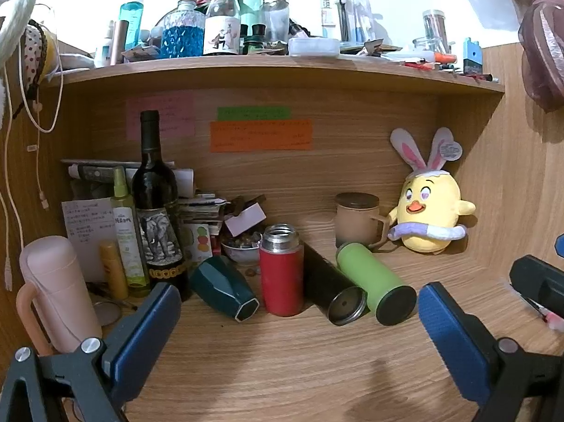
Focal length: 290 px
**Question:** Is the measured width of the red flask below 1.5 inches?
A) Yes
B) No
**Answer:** B

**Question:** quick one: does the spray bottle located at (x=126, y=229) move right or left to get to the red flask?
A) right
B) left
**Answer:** A

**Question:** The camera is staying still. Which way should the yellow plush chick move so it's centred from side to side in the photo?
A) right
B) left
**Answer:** B

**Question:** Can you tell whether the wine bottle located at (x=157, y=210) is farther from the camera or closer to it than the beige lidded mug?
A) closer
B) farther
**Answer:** A

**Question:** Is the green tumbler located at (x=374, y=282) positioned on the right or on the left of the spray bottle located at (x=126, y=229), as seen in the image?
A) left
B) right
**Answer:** B

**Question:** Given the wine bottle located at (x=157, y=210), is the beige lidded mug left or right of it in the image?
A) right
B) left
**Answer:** A

